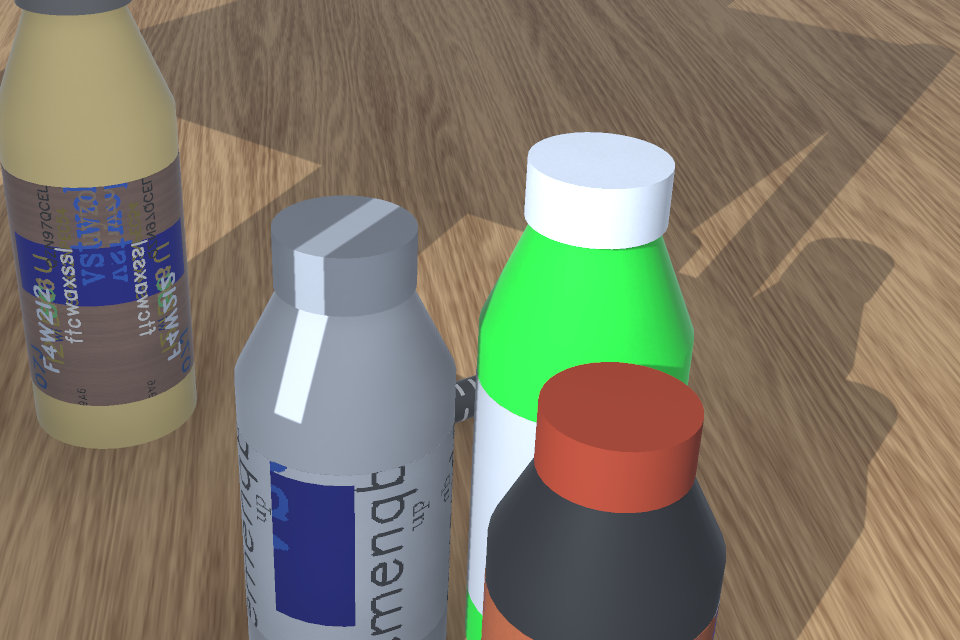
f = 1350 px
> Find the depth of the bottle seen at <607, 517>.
23.9 cm.
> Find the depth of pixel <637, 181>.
26.6 cm.
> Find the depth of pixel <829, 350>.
46.5 cm.
